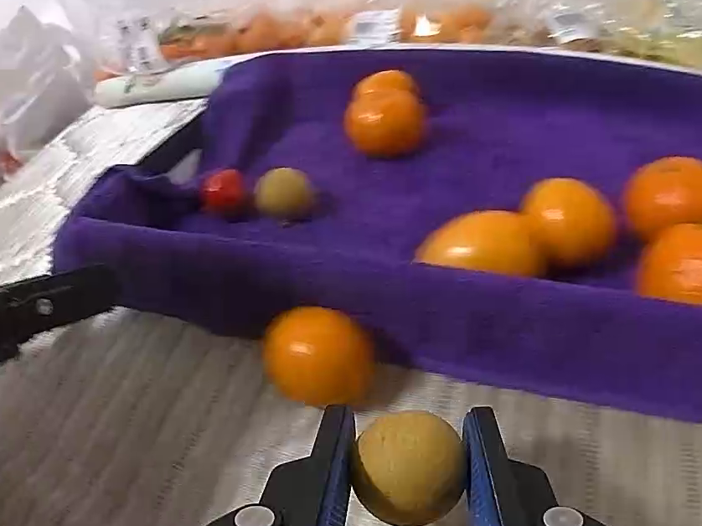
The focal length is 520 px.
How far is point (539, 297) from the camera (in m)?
0.14
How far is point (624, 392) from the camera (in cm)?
14.8
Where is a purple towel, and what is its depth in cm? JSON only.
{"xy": [532, 122], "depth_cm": 28.5}
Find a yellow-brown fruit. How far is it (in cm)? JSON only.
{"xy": [410, 467], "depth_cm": 10.1}
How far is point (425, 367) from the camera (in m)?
0.17
